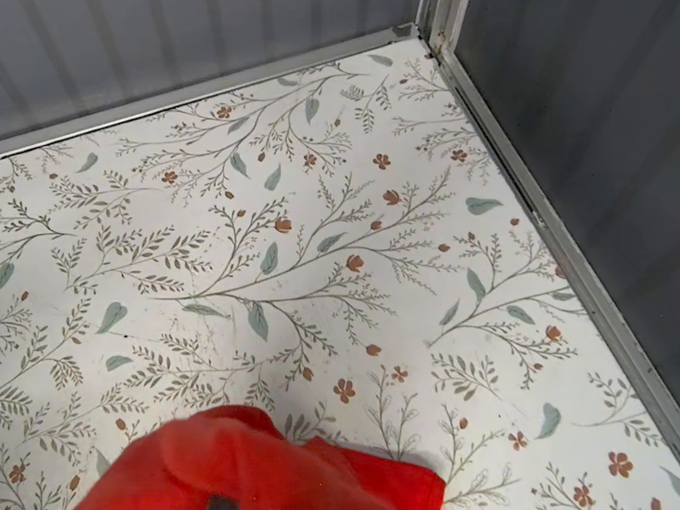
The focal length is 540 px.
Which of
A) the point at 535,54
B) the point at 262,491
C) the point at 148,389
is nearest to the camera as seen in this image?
the point at 262,491

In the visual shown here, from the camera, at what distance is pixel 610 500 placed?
0.43 meters

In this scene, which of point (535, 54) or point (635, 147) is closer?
point (635, 147)

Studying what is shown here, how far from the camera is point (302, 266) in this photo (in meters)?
0.49

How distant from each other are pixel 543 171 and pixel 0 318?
0.54 m

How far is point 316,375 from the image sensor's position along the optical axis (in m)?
0.45

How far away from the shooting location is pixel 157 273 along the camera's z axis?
0.48 meters

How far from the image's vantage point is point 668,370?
0.50m

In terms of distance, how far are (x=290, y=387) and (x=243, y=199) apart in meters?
0.17

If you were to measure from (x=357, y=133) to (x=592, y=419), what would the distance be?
0.30 m

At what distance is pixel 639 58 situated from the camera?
41.6cm

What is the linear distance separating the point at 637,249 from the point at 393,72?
27.7cm

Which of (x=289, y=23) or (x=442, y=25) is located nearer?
(x=289, y=23)

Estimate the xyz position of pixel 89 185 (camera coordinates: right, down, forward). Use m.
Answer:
(-0.257, -0.066, 0.512)

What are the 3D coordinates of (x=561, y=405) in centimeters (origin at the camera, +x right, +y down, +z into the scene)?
(16.1, 10.4, 45.0)

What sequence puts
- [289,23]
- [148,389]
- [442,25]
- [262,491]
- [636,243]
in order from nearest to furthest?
1. [262,491]
2. [148,389]
3. [636,243]
4. [289,23]
5. [442,25]

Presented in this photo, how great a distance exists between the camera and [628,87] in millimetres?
435

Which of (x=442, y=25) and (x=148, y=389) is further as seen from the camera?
(x=442, y=25)

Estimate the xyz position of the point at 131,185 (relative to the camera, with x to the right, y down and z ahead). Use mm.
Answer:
(-214, -66, 514)

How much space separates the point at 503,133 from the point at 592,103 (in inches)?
5.59

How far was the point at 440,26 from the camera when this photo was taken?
63.7cm

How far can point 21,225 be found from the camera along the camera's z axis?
0.49 meters

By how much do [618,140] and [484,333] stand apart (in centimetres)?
17.9
